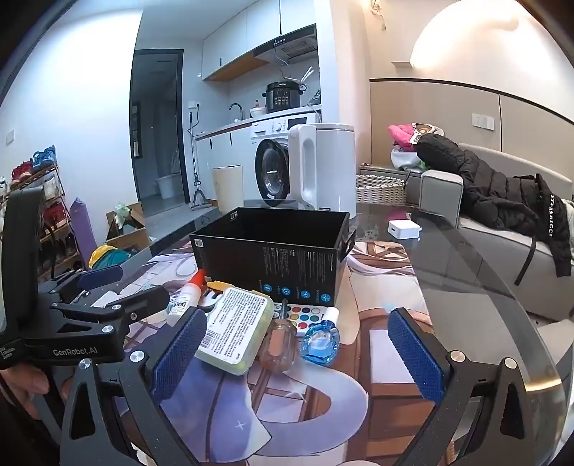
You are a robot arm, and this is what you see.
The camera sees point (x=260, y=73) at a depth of 187.1 centimetres.
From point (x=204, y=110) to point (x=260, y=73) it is 82.1 centimetres.
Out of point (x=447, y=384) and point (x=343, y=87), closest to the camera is point (x=447, y=384).
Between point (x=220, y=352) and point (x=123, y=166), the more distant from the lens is point (x=123, y=166).
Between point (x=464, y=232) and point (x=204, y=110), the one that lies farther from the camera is point (x=204, y=110).
